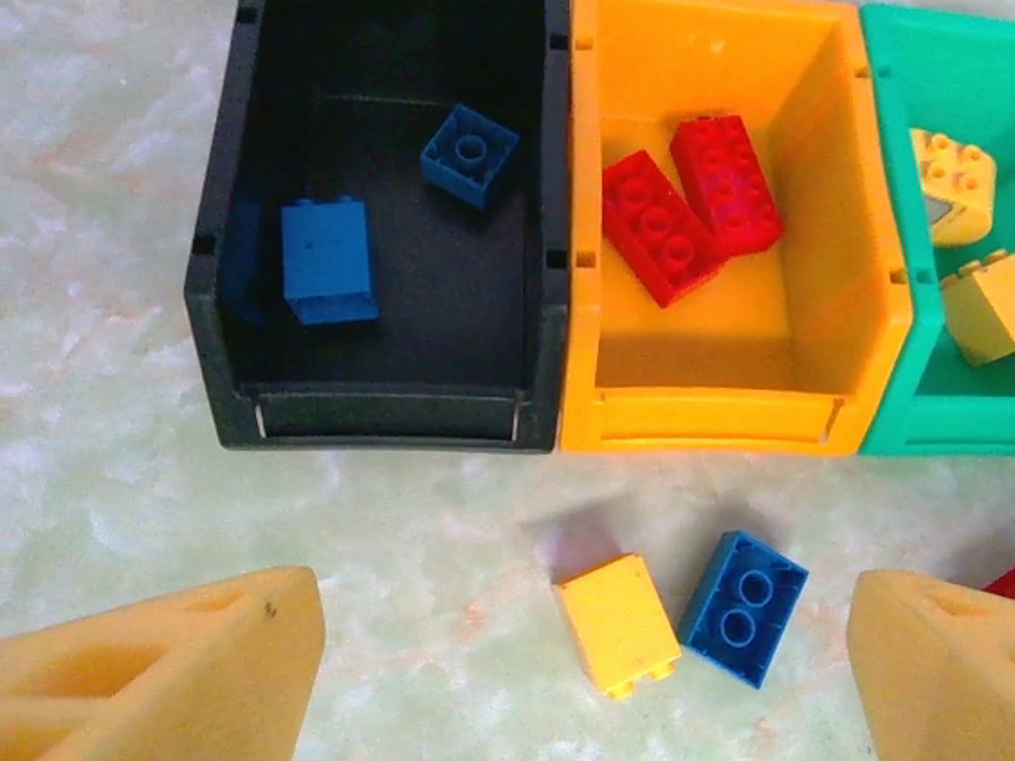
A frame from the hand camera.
Would someone be mistaken to describe the black bin seen at (237, 177) as smaller than the yellow lego seen at (617, 623)?
Yes.
If you rescaled a life-size picture of the blue lego seen at (743, 606) to the real size of the black bin seen at (237, 177), would it get bigger?
Yes.
If the camera pans steadily, which direction, left or right, makes the orange bin seen at (833, 231) drop out of view soonest?
Left.
Which side should I shove the black bin seen at (237, 177) from, left or right, so it slides out of the frame across the more distant side edge?
Left.
